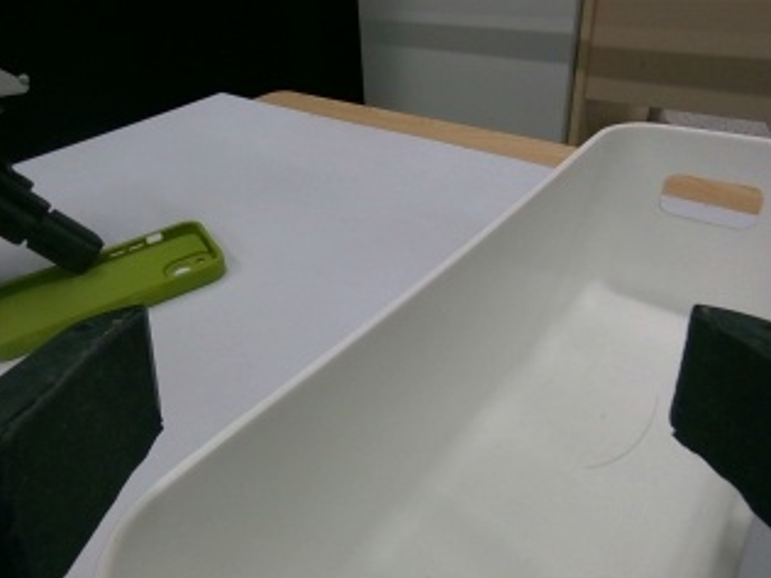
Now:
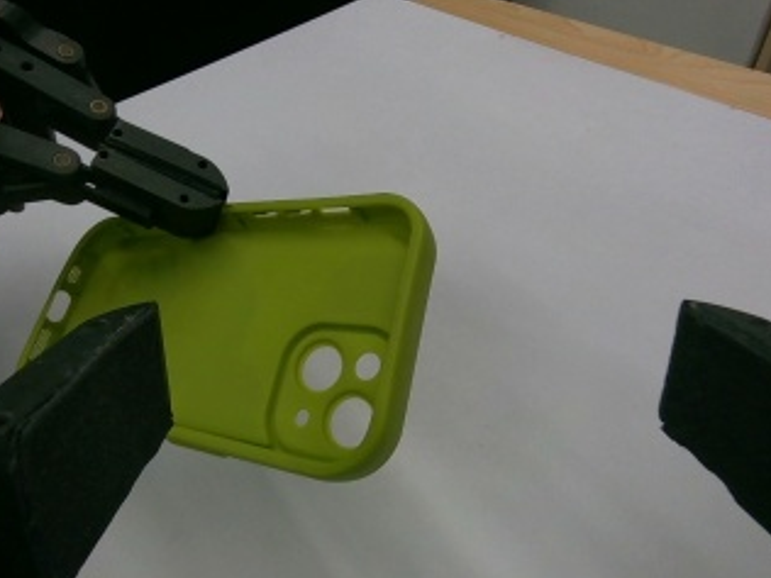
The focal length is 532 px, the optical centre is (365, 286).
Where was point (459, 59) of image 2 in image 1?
[277, 132]
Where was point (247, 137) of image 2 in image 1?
[87, 192]
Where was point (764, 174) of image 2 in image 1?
[480, 184]
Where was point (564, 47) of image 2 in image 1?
[363, 123]
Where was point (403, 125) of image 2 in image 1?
[222, 175]
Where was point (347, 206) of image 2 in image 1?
moved
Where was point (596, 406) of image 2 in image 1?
[330, 328]
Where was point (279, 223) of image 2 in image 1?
moved
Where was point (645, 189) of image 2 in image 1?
[396, 199]
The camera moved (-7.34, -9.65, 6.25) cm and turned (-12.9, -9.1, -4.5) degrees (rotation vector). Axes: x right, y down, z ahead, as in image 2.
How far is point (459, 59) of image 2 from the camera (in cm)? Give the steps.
Match in image 1: (277, 132)
Lens distortion: small
Corrected for the turn = (277, 132) rotated by (12.9, 9.1, 4.5) degrees = (376, -10)
Parallax in x = 376 - 459 = -83 px
Pixels from centre = 376 - 365 = 11 px
Depth = (focal length · move right - pixels from centre · move ahead) / parallax = (532 · (-7.34) - 11 · 6.25) / (-83) = (-3904.88 - 68.75) / (-83) = -3973.63 / (-83) = 47.9 cm
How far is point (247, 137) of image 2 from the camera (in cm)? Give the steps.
Match in image 1: (87, 192)
Lens distortion: small
Corrected for the turn = (87, 192) rotated by (12.9, 9.1, 4.5) degrees = (185, 53)
Parallax in y = 53 - 137 = -84 px
Pixels from centre = 53 - 286 = -233 px
Depth = (focal length · move down - pixels from centre · move ahead) / parallax = (532 · (-9.65) - (-233) · 6.25) / (-84) = (-5133.8 - (-1456.25)) / (-84) = -3677.55 / (-84) = 43.8 cm
